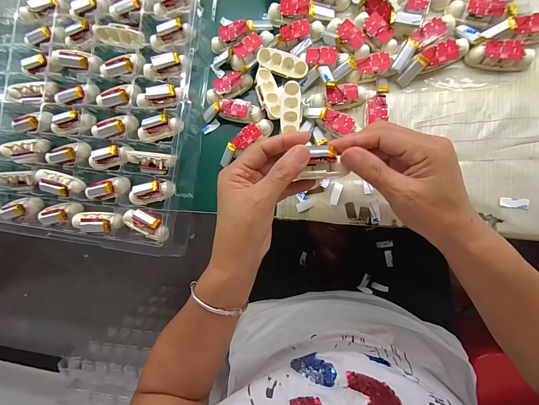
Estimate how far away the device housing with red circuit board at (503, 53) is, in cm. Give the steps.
Endpoints: (467, 53), (534, 57)
Physical size ≈ 7.3 cm
Size in pixels = sqrt((534 - 467)^2 + (57 - 53)^2) = 67 px
Focal length ≈ 270 px
Distance from the camera = focal length * physical size / size in pixels = 270 * 7.3 / 67 = 29.4 cm
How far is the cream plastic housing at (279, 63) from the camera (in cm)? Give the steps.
Endpoints: (257, 53), (307, 72)
Physical size ≈ 6.7 cm
Size in pixels = sqrt((307 - 257)^2 + (72 - 53)^2) = 53 px
Distance from the camera = focal length * physical size / size in pixels = 270 * 6.7 / 53 = 34.1 cm
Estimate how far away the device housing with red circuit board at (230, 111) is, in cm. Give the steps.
Endpoints: (203, 114), (265, 115)
Physical size ≈ 8.0 cm
Size in pixels = sqrt((265 - 203)^2 + (115 - 114)^2) = 62 px
Distance from the camera = focal length * physical size / size in pixels = 270 * 8.0 / 62 = 34.8 cm
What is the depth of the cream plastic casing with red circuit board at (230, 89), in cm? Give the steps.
Endpoints: (206, 95), (252, 77)
Physical size ≈ 6.4 cm
Size in pixels = sqrt((252 - 206)^2 + (95 - 77)^2) = 49 px
Distance from the camera = focal length * physical size / size in pixels = 270 * 6.4 / 49 = 35.3 cm
